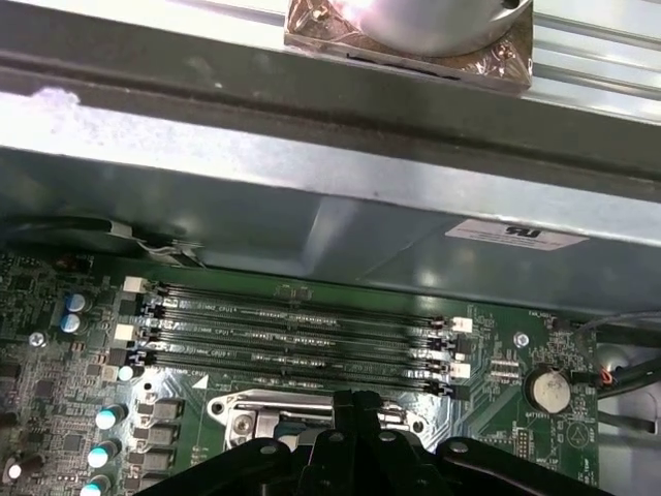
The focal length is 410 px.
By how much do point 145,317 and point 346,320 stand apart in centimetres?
9.1

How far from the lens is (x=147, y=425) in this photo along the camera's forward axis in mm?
179

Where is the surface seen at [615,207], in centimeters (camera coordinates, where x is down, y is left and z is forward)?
(-0.7, -4.2, 5.9)

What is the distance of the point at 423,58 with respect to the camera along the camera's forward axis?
252 mm

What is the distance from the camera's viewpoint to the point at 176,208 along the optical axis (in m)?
0.13

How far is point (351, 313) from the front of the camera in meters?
0.20

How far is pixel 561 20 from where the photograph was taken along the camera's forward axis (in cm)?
28.0

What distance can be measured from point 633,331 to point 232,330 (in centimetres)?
22.6

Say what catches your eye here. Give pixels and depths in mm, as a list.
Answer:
- round coin battery [544,389]: 201 mm

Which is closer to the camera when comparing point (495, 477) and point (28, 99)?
point (28, 99)

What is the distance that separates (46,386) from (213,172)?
0.18 meters

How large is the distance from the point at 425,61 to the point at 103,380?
24.6 centimetres

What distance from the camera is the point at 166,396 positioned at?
0.18 metres

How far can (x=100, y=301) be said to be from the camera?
187 millimetres

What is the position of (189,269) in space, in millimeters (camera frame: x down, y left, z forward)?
(8, 64, 190)

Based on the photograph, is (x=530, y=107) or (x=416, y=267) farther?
(x=416, y=267)

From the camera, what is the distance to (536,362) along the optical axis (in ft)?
0.69

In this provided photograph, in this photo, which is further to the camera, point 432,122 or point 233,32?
point 233,32
